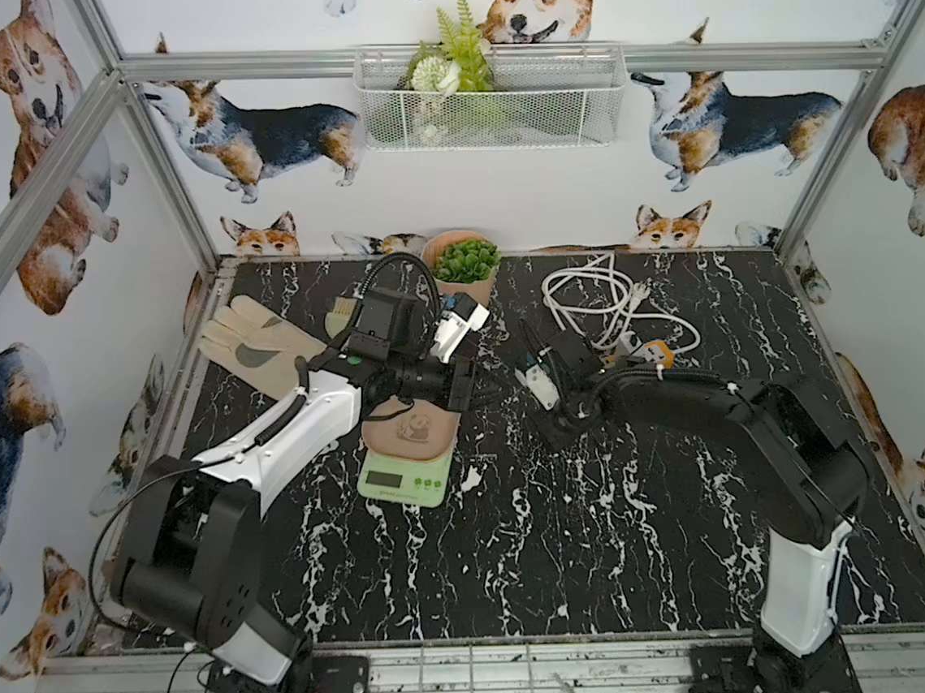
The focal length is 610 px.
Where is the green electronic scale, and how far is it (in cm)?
(382, 478), 91.4 cm
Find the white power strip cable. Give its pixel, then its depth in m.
(596, 299), 1.173 m
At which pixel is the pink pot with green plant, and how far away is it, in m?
(461, 260), 1.044 m
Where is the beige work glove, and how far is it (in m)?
(249, 341), 1.090 m
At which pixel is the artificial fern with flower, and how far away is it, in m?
(457, 63), 0.833 m
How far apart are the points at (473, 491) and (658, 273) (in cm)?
58.7
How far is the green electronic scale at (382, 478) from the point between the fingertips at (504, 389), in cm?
25.3
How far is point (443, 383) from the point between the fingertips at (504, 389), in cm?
10.3
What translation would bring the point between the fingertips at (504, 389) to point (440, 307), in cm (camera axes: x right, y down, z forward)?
-8.4, -11.0, -4.1
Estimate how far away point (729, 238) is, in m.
1.276
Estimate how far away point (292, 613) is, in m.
0.812
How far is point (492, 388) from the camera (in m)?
0.826
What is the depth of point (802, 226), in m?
1.203
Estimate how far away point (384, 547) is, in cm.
87.2
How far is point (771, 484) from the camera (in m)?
0.512
